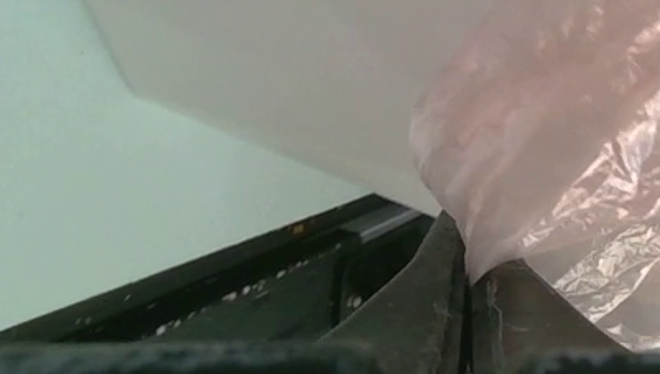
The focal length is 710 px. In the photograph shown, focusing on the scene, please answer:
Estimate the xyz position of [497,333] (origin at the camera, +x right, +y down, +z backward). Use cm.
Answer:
(1.9, 1.7, -8.0)

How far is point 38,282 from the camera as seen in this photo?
0.34m

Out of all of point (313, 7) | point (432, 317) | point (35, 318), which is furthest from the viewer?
point (35, 318)

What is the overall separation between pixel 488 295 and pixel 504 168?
0.081ft

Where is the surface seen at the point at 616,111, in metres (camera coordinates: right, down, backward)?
(0.048, -0.013, -0.112)

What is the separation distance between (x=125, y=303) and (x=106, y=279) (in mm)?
22

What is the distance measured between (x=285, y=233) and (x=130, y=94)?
0.560 ft

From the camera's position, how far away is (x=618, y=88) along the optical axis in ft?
0.37

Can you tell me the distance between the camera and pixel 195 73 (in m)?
0.30

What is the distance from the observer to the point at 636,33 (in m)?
0.11

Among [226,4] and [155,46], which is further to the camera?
[155,46]

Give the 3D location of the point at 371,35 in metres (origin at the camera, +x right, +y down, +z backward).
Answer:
(0.013, -0.048, -0.226)

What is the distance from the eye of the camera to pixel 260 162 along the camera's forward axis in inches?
17.82

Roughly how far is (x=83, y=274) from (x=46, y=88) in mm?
92

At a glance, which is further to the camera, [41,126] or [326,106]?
[41,126]

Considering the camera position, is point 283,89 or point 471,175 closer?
point 471,175

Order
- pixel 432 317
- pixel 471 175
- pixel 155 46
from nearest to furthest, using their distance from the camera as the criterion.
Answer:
1. pixel 432 317
2. pixel 471 175
3. pixel 155 46

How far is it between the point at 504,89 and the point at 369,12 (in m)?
0.12

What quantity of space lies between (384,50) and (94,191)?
0.19 metres

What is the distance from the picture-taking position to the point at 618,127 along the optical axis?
0.366 ft

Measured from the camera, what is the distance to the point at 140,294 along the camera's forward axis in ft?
1.30

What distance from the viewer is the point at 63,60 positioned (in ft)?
1.06

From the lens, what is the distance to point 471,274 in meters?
0.10
